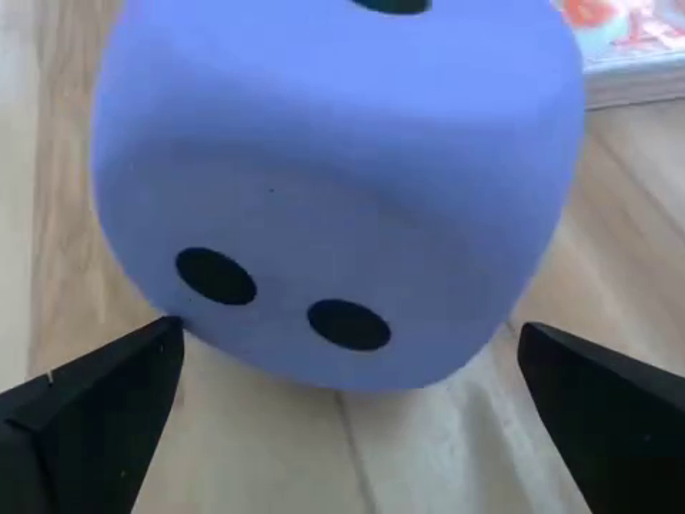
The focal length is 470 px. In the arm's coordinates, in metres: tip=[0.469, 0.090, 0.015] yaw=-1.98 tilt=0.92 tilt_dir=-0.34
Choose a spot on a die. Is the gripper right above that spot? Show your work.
Die: at (338, 186)
Spot straight below the gripper: (354, 337)
Gap right in the picture ~ -0.002 m
Gap up in the picture ~ 0.000 m
Picture right, in the arm's axes = (cos(yaw), sin(yaw)) = (cos(-1.98), sin(-1.98)) = (-0.398, -0.917)
Picture up, in the arm's axes = (-sin(yaw), cos(yaw)) = (0.917, -0.398)
Move = gap right * picture right + gap up * picture up = -0.002 * (-0.398, -0.917) + 0.000 * (0.917, -0.398) = (0.001, 0.002) m
New position = tip + move = (0.469, 0.090) + (0.001, 0.002) = (0.470, 0.092) m
Length of the move = sqrt(0.001**2 + 0.002**2) = 0.002 m
Lined up (within 0.02 m)? 0.002 < 0.02, so yes
